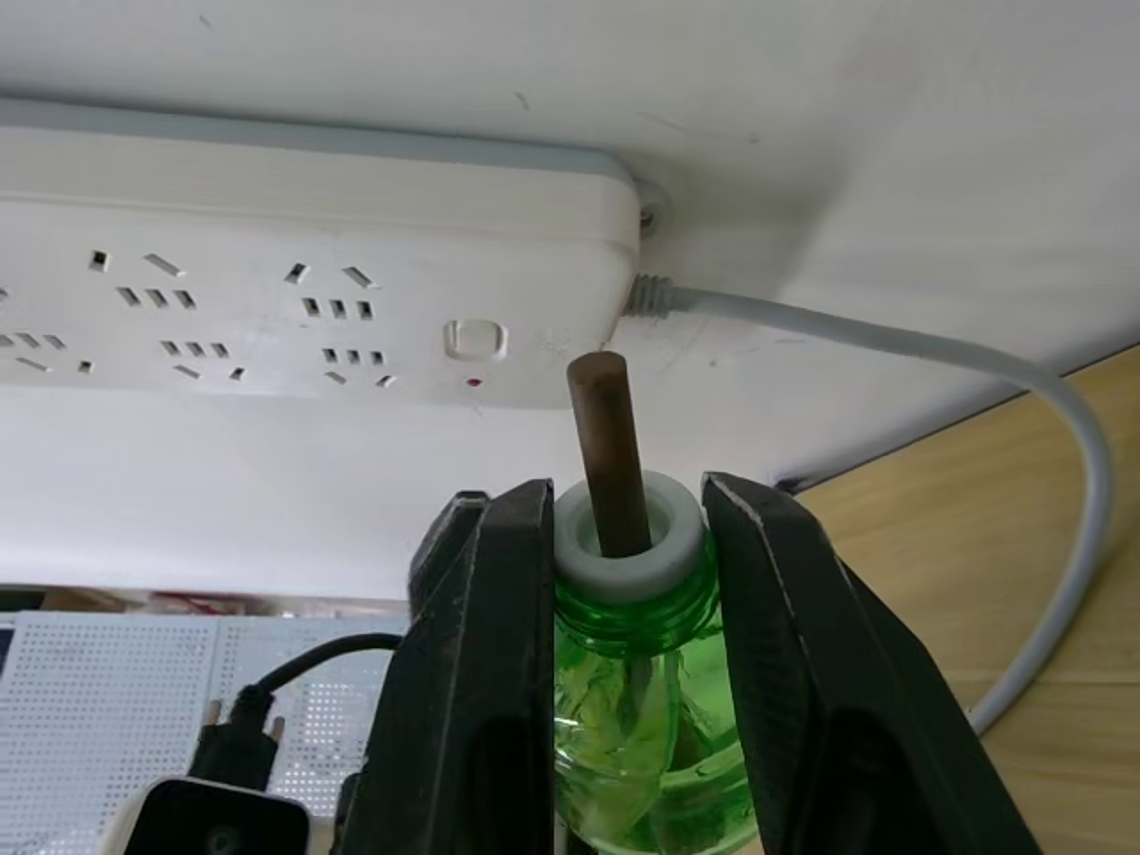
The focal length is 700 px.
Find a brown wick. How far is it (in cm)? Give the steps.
Location: (606, 451)
Opposite edges: (594, 354), (625, 556)
Size in pixels = sqrt((625 - 594)**2 + (556 - 354)**2) = 204 px
Real size ~ 2.7 cm
Depth = focal length * real size / size in pixels = 700 * 2.7 / 204 = 9.3 cm
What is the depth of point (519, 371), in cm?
19.4
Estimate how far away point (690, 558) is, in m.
0.088
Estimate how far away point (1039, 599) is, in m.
0.250
